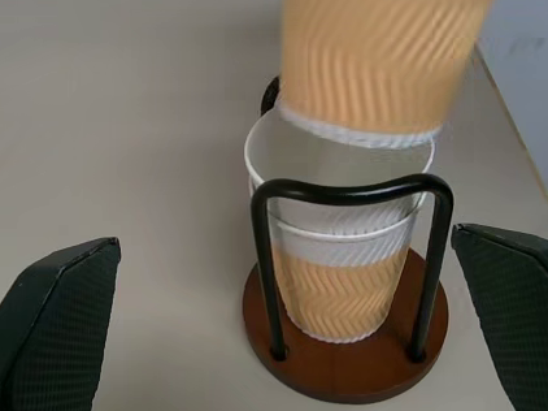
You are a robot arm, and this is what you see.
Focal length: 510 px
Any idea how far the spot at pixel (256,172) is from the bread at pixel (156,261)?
I can't spot any bread.

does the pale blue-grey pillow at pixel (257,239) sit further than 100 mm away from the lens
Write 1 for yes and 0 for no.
I'd need a view that shows the pale blue-grey pillow, and this one doesn't.

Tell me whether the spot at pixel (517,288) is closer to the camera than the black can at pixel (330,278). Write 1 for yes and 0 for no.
I can't tell, because I don't see any black can.

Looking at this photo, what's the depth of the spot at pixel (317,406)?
About 243 mm

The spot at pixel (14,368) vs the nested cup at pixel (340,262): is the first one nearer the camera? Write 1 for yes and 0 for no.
1

